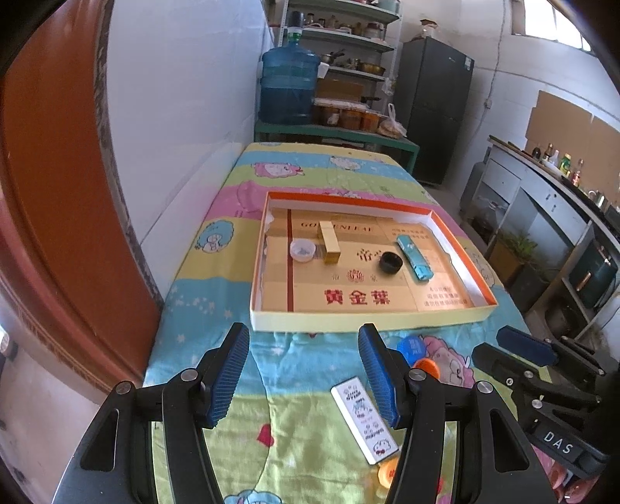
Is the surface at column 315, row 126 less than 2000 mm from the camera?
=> yes
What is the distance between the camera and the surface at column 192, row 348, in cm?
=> roughly 19.6 cm
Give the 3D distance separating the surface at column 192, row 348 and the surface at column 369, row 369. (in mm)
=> roughly 168 mm
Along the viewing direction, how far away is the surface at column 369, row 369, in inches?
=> roughly 3.9 in
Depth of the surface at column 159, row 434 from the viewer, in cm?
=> roughly 13.0 cm
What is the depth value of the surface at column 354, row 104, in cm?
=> roughly 94.5 cm
